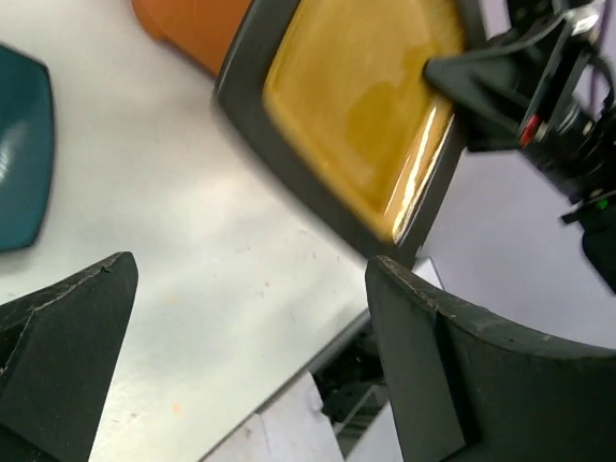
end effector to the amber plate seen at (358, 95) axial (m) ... 0.110
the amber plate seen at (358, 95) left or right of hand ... right
